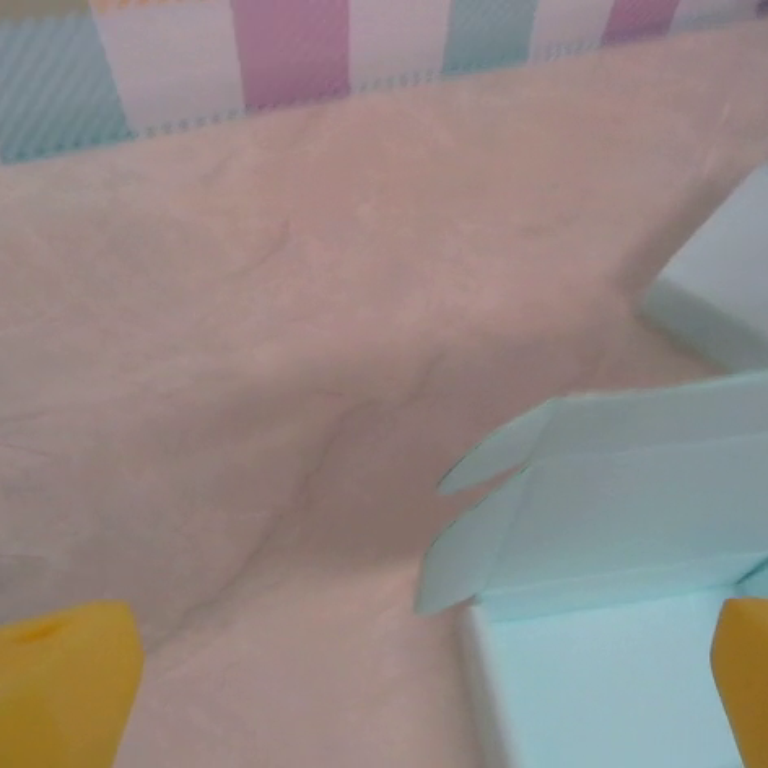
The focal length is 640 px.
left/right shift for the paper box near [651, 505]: Right: 8 centimetres.
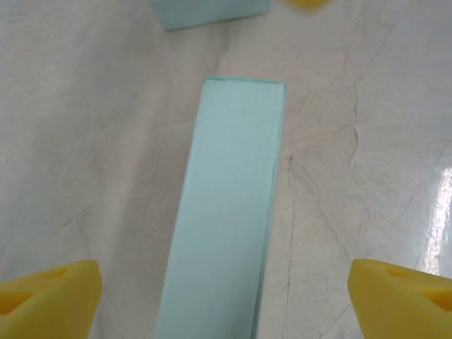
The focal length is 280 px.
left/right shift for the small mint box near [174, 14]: Left: 4 centimetres.
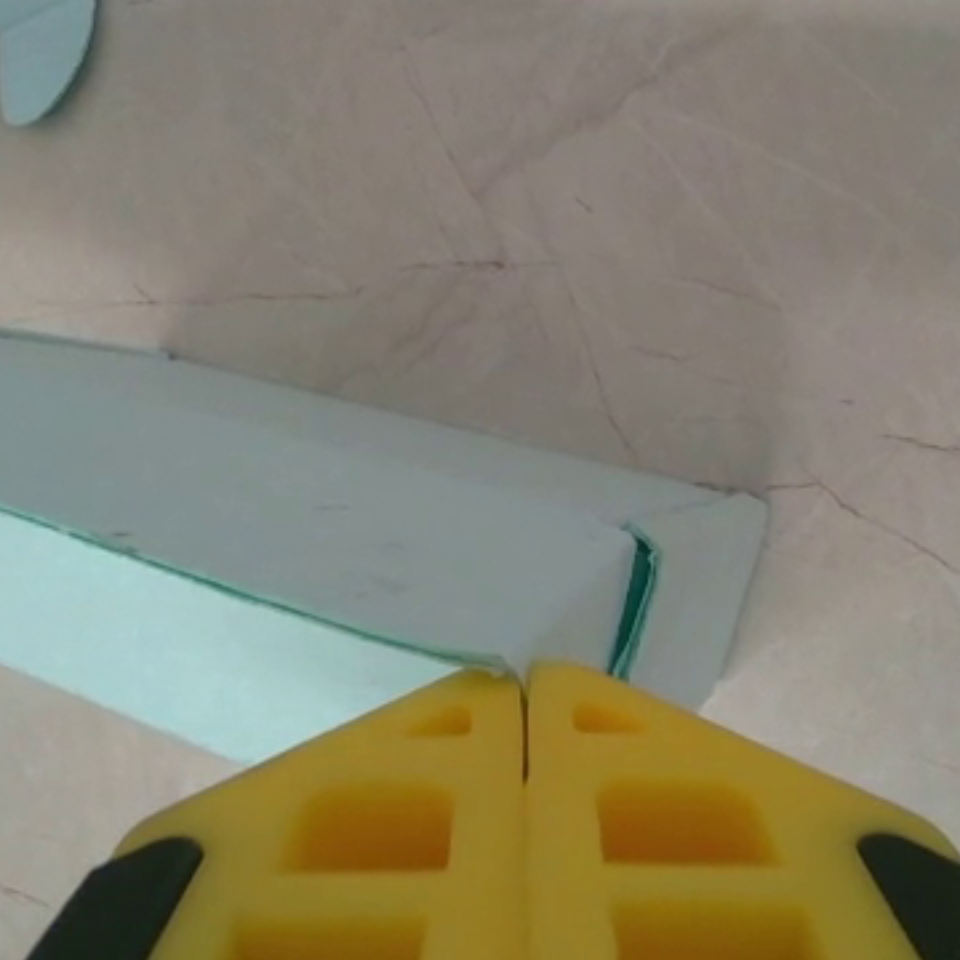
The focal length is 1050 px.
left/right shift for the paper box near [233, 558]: Left: 3 centimetres.
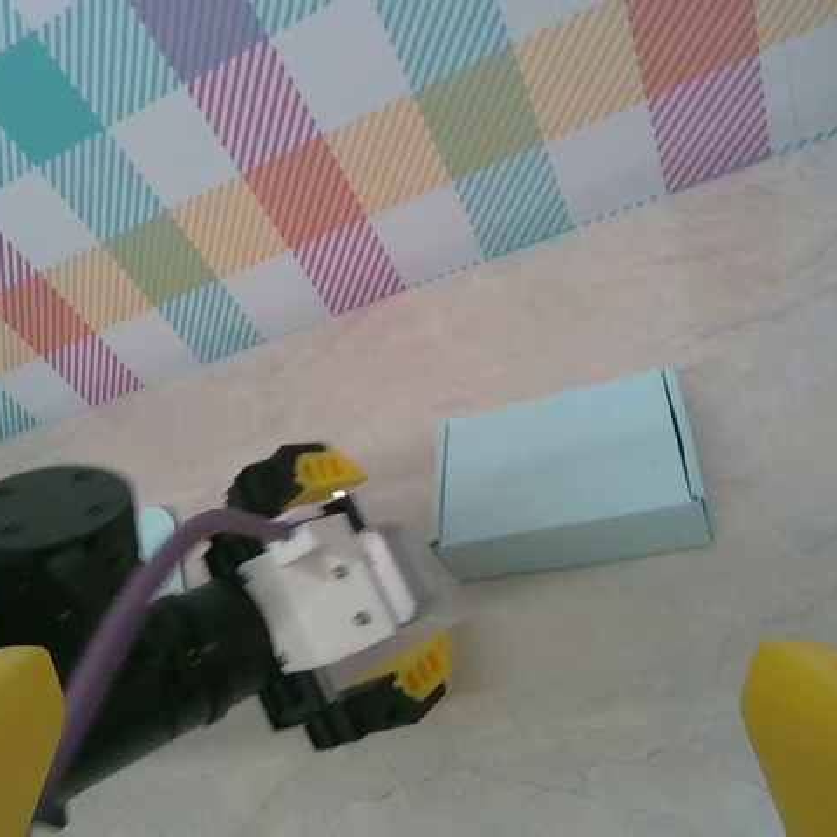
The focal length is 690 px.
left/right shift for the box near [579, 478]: Right: 11 centimetres.
